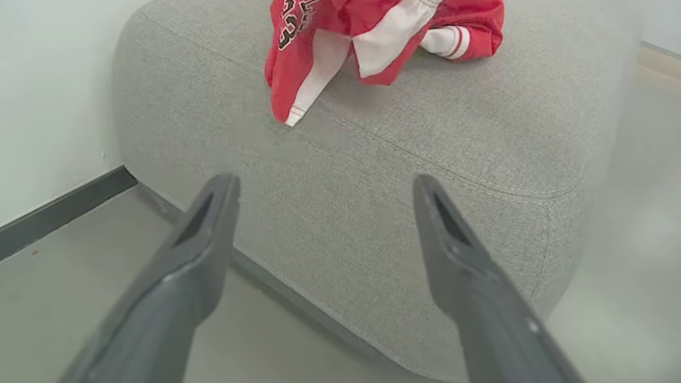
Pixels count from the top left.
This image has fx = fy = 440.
Prompt: How far is the surface at (635, 369) from the surface at (647, 348)?
A. 8.9 cm B. 5.2 cm C. 3.0 cm D. 15.4 cm
Response: B

Prompt: What depth does the camera see the surface at (3, 300) at?
A. 108.3 cm B. 75.0 cm C. 51.9 cm D. 35.9 cm
Response: C

Prompt: Measured from the camera, is the surface at (131, 66) farther than the surface at (501, 311)?
A. No B. Yes
Response: B

